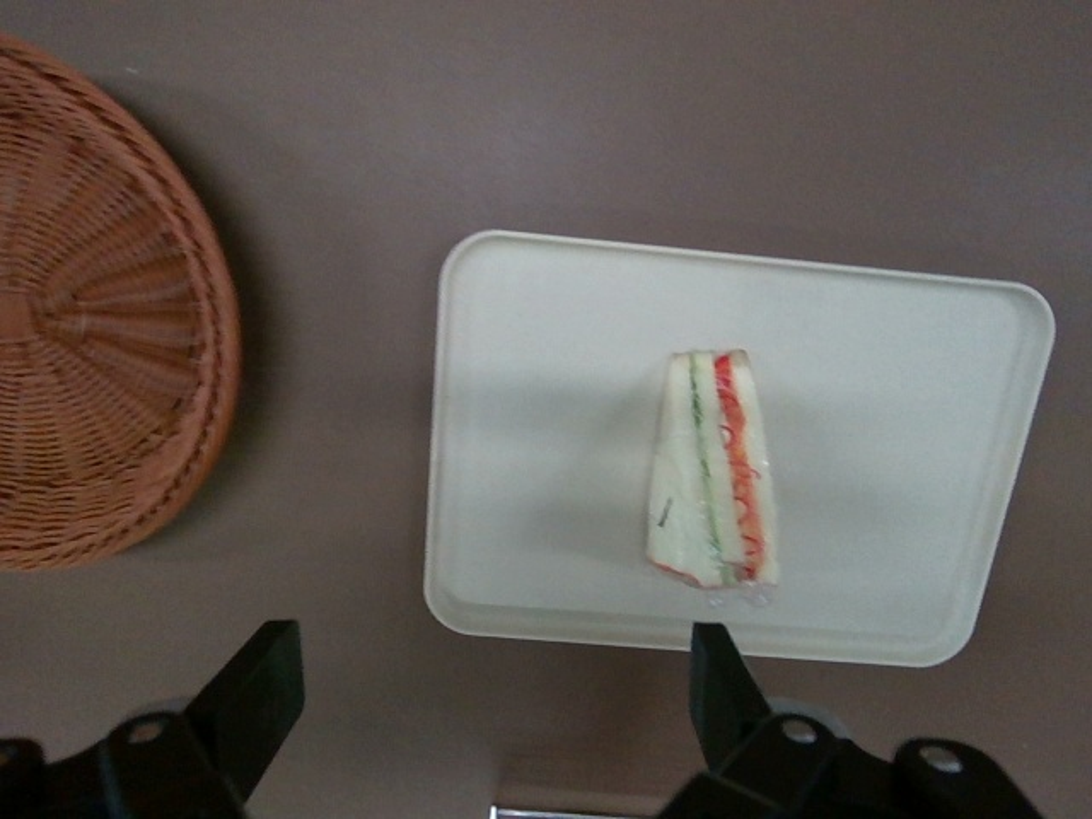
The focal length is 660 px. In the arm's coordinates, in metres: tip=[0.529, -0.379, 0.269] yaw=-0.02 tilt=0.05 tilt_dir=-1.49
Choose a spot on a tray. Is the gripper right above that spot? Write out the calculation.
Tray: at (546, 444)
Spot straight below the gripper: (526, 411)
Gap right in the picture ~ 0.012 m
Gap up in the picture ~ -0.021 m
Picture right, in the arm's axes = (cos(yaw), sin(yaw)) = (cos(-0.02), sin(-0.02)) = (1.000, -0.020)
Picture up, in the arm's axes = (-sin(yaw), cos(yaw)) = (0.020, 1.000)
Move = gap right * picture right + gap up * picture up = 0.012 * (1.000, -0.020) + (-0.021) * (0.020, 1.000) = (0.012, -0.021) m
Goal = tip + move = (0.529, -0.379) + (0.012, -0.021) = (0.541, -0.400) m
Distance to move = sqrt(0.012**2 + (-0.021)**2) = 0.024 m
Lined up (within 0.02 m)? 0.024 >= 0.02, so no
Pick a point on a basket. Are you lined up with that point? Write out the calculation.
Basket: at (103, 342)
Spot straight below the gripper: (526, 411)
Gap right in the picture ~ -0.253 m
Gap up in the picture ~ 0.050 m
Picture right, in the arm's axes = (cos(yaw), sin(yaw)) = (cos(-0.02), sin(-0.02)) = (1.000, -0.020)
Picture up, in the arm's axes = (-sin(yaw), cos(yaw)) = (0.020, 1.000)
Move = gap right * picture right + gap up * picture up = -0.253 * (1.000, -0.020) + 0.050 * (0.020, 1.000) = (-0.252, 0.055) m
Goal = tip + move = (0.529, -0.379) + (-0.252, 0.055) = (0.277, -0.324) m
Distance to move = sqrt((-0.252)**2 + 0.055**2) = 0.258 m
Lined up (within 0.02 m)? 0.258 >= 0.02, so no
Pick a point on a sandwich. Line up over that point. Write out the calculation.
Sandwich: at (715, 468)
Spot straight below the gripper: (526, 411)
Gap right in the picture ~ 0.108 m
Gap up in the picture ~ -0.023 m
Picture right, in the arm's axes = (cos(yaw), sin(yaw)) = (cos(-0.02), sin(-0.02)) = (1.000, -0.020)
Picture up, in the arm's axes = (-sin(yaw), cos(yaw)) = (0.020, 1.000)
Move = gap right * picture right + gap up * picture up = 0.108 * (1.000, -0.020) + (-0.023) * (0.020, 1.000) = (0.108, -0.025) m
Goal = tip + move = (0.529, -0.379) + (0.108, -0.025) = (0.637, -0.404) m
Distance to move = sqrt(0.108**2 + (-0.025)**2) = 0.111 m
Lined up already (within 0.02 m)? 0.111 >= 0.02, so no
